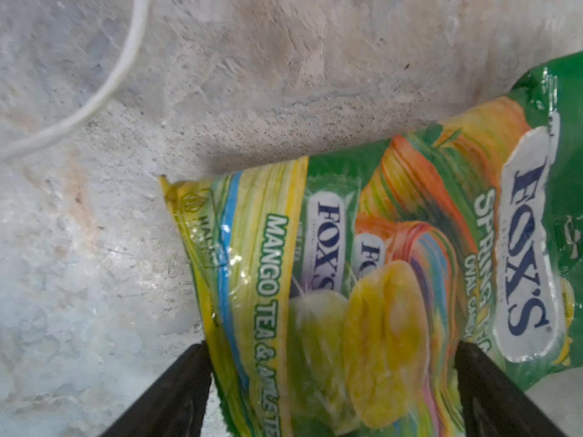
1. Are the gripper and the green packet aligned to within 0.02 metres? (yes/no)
No
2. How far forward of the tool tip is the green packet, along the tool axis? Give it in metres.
~0.010 metres
